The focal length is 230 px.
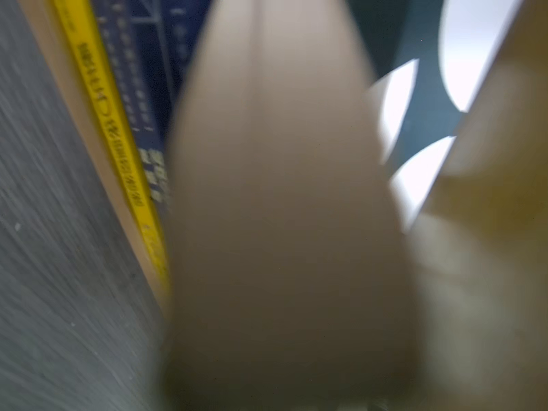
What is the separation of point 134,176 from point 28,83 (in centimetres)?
5.6

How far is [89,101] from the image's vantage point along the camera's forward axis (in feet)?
0.249

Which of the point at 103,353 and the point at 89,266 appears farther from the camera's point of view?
the point at 103,353

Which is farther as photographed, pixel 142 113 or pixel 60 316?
pixel 60 316

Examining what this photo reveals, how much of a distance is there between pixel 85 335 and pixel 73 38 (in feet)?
0.505

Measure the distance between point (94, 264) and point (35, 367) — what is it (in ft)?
0.181

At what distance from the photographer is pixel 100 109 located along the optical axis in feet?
0.252

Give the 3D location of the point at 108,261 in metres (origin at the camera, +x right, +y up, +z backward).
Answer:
(-0.108, -0.034, -0.138)

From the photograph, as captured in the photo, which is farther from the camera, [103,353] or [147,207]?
[103,353]

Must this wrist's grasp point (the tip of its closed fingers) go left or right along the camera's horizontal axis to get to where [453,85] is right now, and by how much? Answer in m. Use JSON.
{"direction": "right", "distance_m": 0.201}

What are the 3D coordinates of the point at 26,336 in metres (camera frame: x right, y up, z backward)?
(-0.125, -0.062, -0.101)

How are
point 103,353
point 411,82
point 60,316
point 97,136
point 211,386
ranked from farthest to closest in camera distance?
point 411,82 → point 103,353 → point 60,316 → point 97,136 → point 211,386

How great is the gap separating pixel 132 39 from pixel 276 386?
0.100 metres

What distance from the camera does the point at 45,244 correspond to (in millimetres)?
102

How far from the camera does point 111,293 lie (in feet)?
0.475

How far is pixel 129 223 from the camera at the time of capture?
4.33 inches

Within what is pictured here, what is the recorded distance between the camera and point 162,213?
0.101 meters

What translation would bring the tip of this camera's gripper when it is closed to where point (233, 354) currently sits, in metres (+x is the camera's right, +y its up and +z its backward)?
(0.001, 0.013, 0.031)

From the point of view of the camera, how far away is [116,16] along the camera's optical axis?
6.1cm

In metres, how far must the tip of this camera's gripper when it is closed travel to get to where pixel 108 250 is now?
0.106

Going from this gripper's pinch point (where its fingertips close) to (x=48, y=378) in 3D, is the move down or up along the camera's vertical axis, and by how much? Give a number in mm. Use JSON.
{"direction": "down", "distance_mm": 42}

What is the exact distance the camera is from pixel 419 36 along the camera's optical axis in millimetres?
255

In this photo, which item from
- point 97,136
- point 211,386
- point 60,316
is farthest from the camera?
point 60,316

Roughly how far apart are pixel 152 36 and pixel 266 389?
99 millimetres

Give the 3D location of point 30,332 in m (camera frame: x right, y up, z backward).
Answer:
(-0.124, -0.061, -0.103)

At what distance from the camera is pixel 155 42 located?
66 millimetres

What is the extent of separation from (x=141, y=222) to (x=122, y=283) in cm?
7.7
